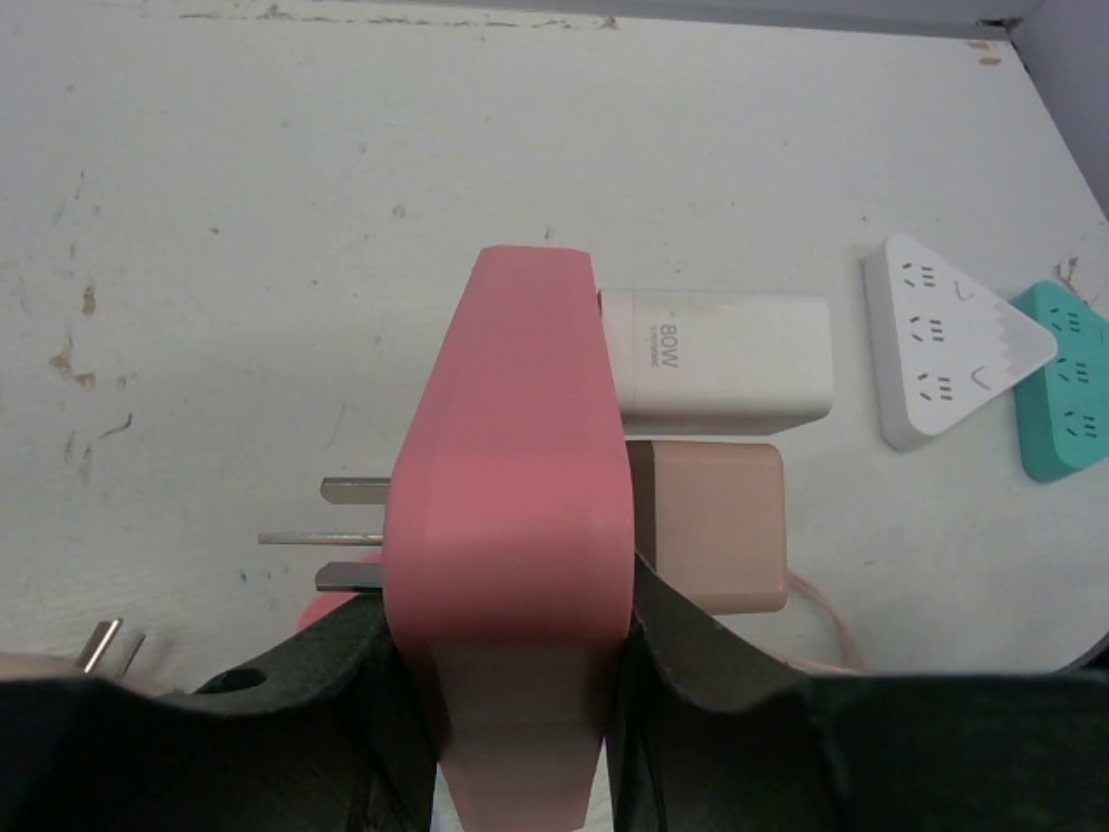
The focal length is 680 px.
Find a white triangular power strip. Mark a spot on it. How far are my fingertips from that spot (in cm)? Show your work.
Where the fingertips would meet: pixel (528, 533), depth: about 14.8 cm
White triangular power strip: pixel (945, 337), depth: about 44.0 cm
Ahead = object depth - fingertip depth = 44.0 - 14.8 = 29.2 cm
Right of the fingertips: about 25.7 cm
Down from the fingertips: about -8.0 cm
Total distance = sqrt(ahead^2 + right^2 + down^2) = sqrt(29.2^2 + 25.7^2 + (-8.0)^2) = 39.7 cm
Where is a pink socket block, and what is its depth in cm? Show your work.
Location: (512, 468)
Edge pixels: (383, 539), (633, 539)
Size in the image = 633 - 383 = 250 px
Actual size: about 3.1 cm
Depth = focal length * actual size / size in the image = 680 * 3.1 / 250 = 8.4 cm
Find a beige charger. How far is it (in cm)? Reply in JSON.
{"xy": [707, 526], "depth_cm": 15.4}
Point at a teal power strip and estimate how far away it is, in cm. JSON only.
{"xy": [1064, 382], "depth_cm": 46.6}
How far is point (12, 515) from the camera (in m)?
0.284
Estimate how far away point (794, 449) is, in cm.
41.8
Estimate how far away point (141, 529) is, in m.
0.297
